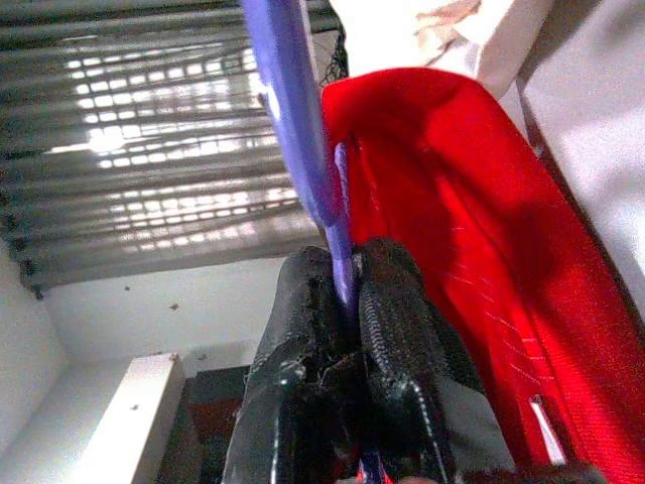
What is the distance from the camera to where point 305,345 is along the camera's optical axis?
63mm

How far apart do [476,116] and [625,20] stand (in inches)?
2.24

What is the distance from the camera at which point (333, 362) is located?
2.48 inches

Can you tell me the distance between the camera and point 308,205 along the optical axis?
0.197 feet

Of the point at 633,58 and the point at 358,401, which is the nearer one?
the point at 358,401

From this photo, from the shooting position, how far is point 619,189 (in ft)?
0.47

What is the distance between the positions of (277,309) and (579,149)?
5.83 inches

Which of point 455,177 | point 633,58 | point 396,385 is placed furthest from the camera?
point 455,177

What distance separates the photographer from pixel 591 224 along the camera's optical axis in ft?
0.51

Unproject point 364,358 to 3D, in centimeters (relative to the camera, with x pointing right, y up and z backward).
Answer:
(0.7, -1.9, -6.4)

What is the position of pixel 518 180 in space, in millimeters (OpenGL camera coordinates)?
(83, 24, -171)

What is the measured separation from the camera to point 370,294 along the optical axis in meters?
0.07

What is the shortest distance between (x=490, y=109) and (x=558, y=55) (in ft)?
0.11

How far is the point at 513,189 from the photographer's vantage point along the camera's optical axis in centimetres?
17.1

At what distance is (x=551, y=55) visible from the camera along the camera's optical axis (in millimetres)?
173

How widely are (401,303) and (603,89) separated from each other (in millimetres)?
137

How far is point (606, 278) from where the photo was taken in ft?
0.49

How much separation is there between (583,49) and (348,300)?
152 mm

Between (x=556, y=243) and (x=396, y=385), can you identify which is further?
(x=556, y=243)

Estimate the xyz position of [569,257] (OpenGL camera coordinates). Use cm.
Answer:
(9.7, -0.8, -15.8)

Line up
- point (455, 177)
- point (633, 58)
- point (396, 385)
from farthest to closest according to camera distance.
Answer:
point (455, 177), point (633, 58), point (396, 385)

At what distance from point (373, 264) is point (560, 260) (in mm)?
119

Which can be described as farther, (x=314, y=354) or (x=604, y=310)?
(x=604, y=310)
